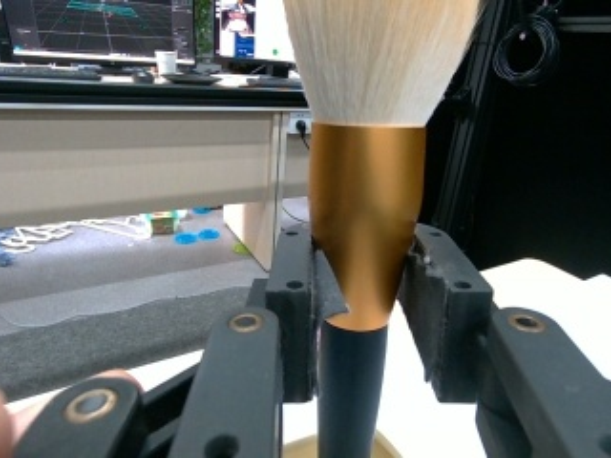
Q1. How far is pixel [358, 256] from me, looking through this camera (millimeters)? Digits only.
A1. 96

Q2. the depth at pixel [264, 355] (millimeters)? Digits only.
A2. 63

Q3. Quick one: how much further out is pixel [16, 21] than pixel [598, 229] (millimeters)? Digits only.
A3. 637

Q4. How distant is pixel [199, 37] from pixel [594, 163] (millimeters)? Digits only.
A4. 1431

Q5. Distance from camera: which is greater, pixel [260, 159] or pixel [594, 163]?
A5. pixel [260, 159]

